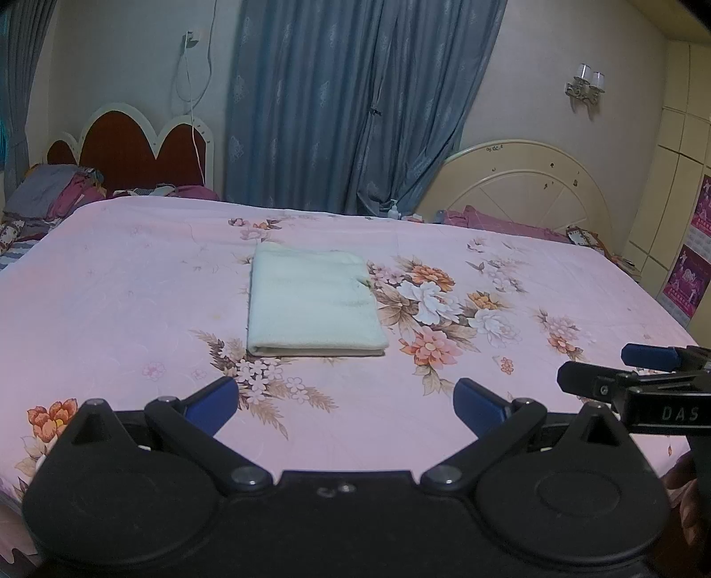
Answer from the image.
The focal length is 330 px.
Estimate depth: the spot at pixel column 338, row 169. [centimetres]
174.3 centimetres or so.
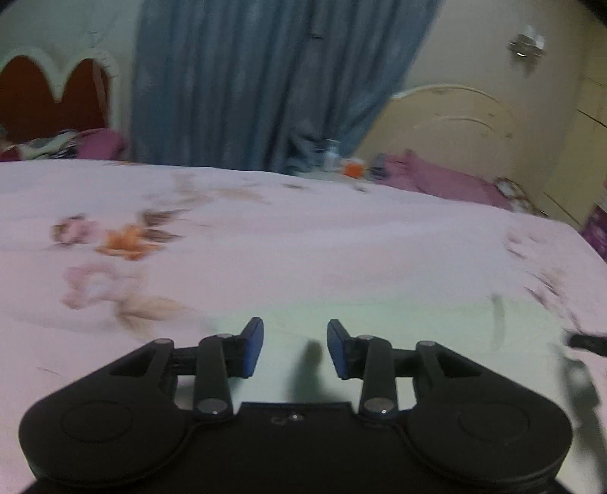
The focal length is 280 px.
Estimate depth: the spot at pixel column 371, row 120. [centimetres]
127.8 centimetres or so.
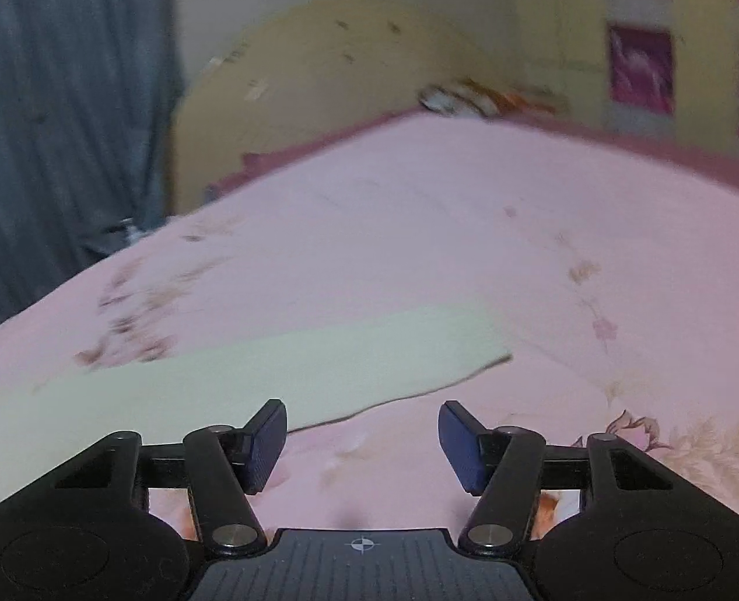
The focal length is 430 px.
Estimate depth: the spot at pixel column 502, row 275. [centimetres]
34.1 centimetres or so.
